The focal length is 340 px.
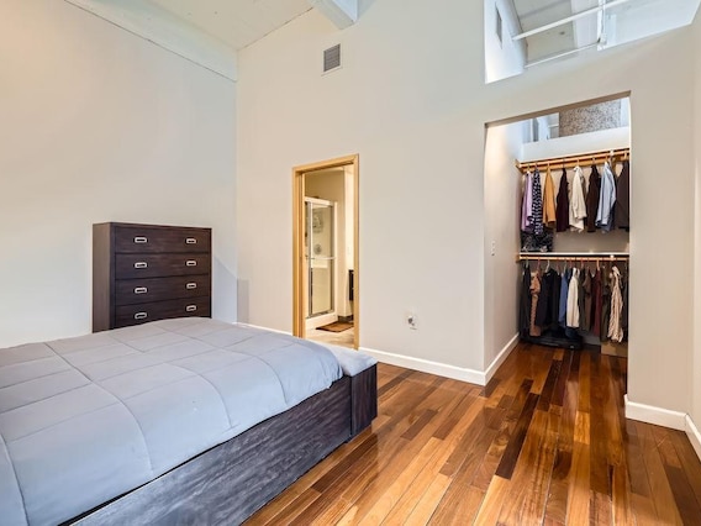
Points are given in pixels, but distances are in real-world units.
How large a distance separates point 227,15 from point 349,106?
1.79 m

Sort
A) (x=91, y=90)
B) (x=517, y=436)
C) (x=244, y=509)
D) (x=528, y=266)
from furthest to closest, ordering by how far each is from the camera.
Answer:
(x=528, y=266), (x=91, y=90), (x=517, y=436), (x=244, y=509)

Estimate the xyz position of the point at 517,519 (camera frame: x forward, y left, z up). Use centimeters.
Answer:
(136, -65, -100)

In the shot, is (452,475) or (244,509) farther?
(452,475)

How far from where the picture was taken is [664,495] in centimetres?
150

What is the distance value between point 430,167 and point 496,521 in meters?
2.36

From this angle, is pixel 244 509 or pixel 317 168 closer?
pixel 244 509

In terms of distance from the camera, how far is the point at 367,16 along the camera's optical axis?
319cm

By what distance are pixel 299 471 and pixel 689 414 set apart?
215 cm

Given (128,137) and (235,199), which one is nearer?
(128,137)

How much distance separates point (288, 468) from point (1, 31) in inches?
150

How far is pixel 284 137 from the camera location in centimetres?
386

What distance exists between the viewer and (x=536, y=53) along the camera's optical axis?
456 centimetres

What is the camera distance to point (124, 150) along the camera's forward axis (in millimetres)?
3340

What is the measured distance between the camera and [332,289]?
5.18 m

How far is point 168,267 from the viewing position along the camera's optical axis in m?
3.26

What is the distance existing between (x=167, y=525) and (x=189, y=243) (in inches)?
111

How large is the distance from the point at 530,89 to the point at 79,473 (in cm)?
303

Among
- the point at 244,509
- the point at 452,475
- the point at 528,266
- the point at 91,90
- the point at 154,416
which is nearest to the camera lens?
the point at 154,416

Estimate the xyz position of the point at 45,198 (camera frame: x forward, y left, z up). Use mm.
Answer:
(2837, 2605, 552)

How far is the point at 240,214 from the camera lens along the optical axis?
14.4ft

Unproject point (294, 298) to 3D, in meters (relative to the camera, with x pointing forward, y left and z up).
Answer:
(3.81, 0.63, -0.39)

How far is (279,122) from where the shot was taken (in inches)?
154
